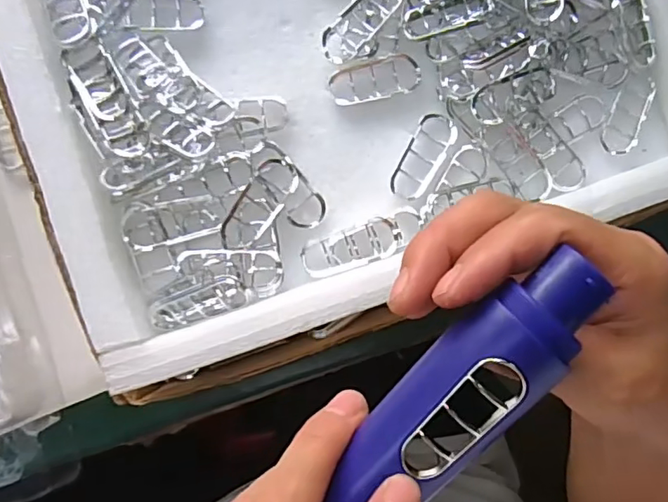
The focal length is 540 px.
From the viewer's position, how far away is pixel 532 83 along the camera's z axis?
29.4 cm

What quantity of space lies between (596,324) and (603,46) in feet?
0.602

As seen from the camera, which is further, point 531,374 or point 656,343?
point 656,343

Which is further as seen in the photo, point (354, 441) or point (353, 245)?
point (353, 245)

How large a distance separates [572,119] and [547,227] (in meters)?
0.154

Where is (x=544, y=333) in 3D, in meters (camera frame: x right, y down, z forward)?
(0.068, 0.026, 0.167)

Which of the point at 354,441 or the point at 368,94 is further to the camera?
the point at 368,94

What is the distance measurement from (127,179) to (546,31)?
238mm

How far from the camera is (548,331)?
16.7 cm

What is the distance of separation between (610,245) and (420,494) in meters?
0.105

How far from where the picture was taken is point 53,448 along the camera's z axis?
340 mm

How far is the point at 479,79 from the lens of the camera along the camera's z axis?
295 mm

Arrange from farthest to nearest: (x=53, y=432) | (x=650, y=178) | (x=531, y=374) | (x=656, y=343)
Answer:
(x=53, y=432) → (x=650, y=178) → (x=656, y=343) → (x=531, y=374)

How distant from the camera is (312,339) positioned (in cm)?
31.3

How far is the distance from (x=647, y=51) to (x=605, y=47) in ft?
0.081

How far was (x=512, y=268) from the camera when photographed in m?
0.174

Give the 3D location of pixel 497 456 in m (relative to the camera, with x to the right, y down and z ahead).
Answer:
(0.153, 0.188, 0.488)

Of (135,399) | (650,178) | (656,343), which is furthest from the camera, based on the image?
(135,399)

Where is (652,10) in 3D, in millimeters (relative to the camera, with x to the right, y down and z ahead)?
(180, -135, 282)

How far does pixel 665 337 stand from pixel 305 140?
0.201m

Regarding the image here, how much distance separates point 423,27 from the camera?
0.954 feet

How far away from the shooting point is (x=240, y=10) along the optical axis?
0.991ft

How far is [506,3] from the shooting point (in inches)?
11.45
